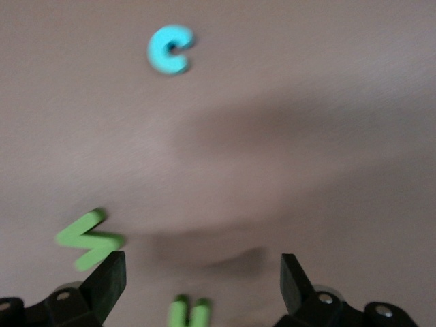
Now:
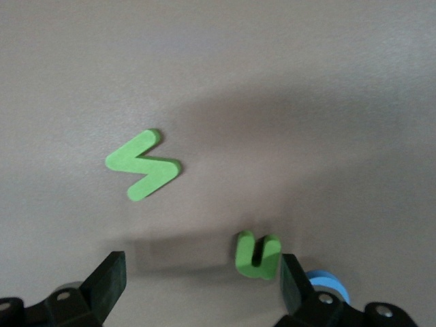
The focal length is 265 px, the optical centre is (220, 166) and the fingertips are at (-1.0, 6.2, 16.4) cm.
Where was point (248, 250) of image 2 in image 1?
[177, 314]
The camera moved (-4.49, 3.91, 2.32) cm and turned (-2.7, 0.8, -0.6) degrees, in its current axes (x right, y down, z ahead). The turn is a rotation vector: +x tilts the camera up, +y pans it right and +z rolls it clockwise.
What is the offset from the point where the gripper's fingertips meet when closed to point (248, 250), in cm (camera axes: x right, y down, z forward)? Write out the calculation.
Same point in image 1: (177, 314)
Lens distortion: small
Without the rotation = (177, 314) rotated by (2.7, -0.8, 0.6) degrees = (173, 298)
Parallax in x = 173 − 248 = -75 px
Pixels from centre = 173 − 220 = -47 px
Depth = (focal length × move right − pixels from centre × move ahead) / parallax = (265 × (-4.49) − (-47) × 2.32) / (-75) = (-1189.85 − (-109.04)) / (-75) = -1080.81 / (-75) = 14.4 cm
Right of the camera = (x − centre x) × depth / focal length = (248 − 220) × 14.4 / 265 = 1.5 cm
Down from the camera = (y − centre y) × depth / focal length = (250 − 166) × 14.4 / 265 = 4.6 cm
From the fingertips = (right, down, depth) − fingertips = (1.5, 4.6, 14.4) − (-1.0, 6.2, 16.4) = (2.5, -1.6, -2.0) cm
Between the fingers? maybe
